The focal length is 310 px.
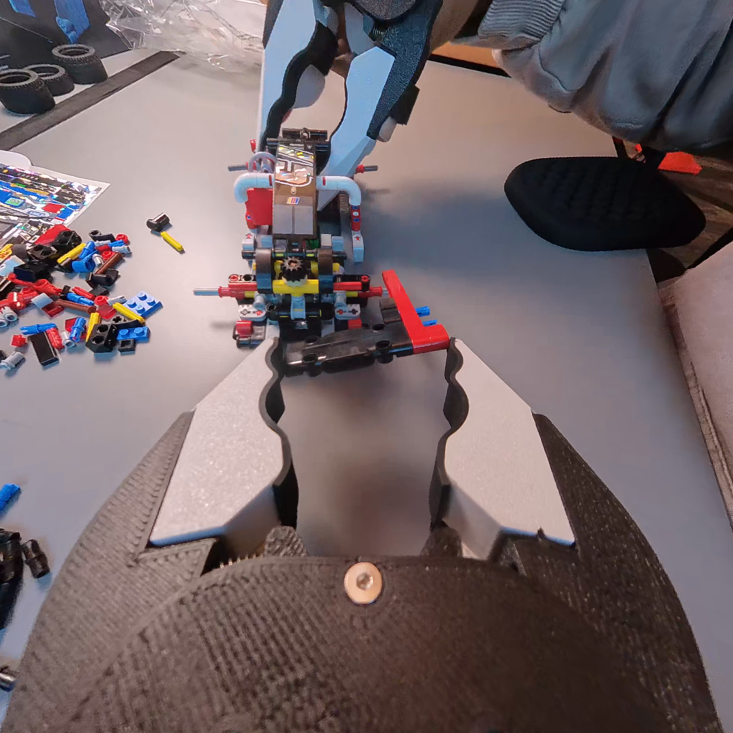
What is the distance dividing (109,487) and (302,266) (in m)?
0.144

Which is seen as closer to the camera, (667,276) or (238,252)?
(238,252)

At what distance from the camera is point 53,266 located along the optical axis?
0.712ft

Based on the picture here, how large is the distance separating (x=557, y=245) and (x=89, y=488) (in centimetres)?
37.4

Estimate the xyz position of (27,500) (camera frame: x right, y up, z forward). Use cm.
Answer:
(-15.9, -6.2, 14.6)

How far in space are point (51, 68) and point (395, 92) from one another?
428mm

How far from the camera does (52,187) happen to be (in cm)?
25.9

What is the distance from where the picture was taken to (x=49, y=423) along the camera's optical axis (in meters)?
0.165

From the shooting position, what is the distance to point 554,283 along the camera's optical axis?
0.841 ft

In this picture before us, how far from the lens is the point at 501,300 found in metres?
0.242

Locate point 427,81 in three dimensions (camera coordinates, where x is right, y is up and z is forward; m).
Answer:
(0.088, 0.412, 0.455)

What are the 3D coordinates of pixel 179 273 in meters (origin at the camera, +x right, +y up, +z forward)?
(-0.136, 0.068, 0.227)

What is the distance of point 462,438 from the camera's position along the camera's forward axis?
82mm

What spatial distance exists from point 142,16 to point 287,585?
1.904 ft

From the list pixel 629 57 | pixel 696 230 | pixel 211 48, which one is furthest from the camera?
pixel 211 48

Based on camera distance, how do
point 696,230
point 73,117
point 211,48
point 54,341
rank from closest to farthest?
1. point 54,341
2. point 696,230
3. point 73,117
4. point 211,48

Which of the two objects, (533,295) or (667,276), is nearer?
(533,295)

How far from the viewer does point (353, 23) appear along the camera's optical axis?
0.196 metres

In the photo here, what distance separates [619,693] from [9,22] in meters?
0.629

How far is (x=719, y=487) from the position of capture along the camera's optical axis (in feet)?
0.589

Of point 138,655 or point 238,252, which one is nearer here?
point 138,655

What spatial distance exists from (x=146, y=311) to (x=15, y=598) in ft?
0.497

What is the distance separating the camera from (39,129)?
11.97 inches
